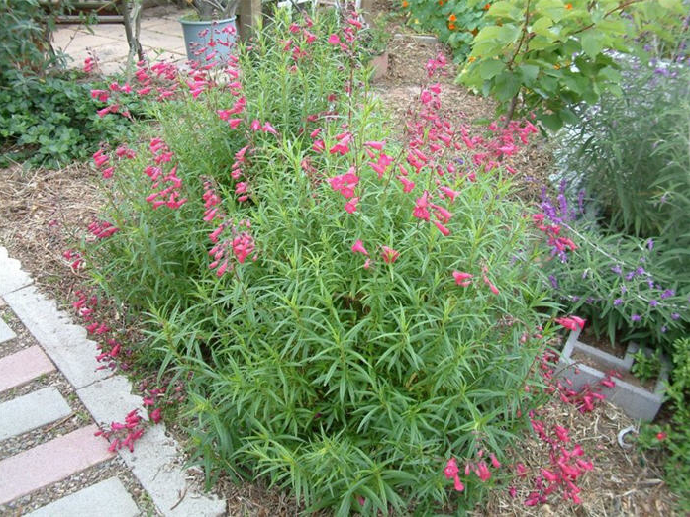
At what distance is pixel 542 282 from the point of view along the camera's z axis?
239 centimetres

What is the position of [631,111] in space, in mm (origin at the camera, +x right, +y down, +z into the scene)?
(1527, -788, 2850)

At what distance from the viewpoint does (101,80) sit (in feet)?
14.2

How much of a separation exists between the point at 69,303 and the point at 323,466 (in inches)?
68.1

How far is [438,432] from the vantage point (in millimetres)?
1657

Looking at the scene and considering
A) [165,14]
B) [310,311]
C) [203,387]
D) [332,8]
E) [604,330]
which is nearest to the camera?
[310,311]

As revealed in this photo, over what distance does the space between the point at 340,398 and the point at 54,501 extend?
1075 mm

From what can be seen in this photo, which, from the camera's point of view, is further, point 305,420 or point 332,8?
point 332,8

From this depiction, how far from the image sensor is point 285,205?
209cm

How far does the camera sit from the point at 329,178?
6.09 ft

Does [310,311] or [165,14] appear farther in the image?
[165,14]

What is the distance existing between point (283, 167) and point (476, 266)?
0.86m

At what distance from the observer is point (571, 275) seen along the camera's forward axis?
2.47 m

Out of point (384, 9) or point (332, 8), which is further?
point (384, 9)

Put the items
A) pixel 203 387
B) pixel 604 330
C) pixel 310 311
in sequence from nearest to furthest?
pixel 310 311, pixel 203 387, pixel 604 330

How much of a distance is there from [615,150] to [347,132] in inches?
66.1

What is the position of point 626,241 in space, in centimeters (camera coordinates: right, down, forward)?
(147, -9, 280)

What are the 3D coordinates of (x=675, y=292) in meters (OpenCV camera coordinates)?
(1.48, 0.15, 2.39)

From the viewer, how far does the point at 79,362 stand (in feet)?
7.74

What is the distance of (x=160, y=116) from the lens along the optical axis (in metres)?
2.55

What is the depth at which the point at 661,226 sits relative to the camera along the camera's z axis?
2.69m

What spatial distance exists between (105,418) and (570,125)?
2.92 meters

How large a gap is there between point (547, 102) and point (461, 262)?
1.65m
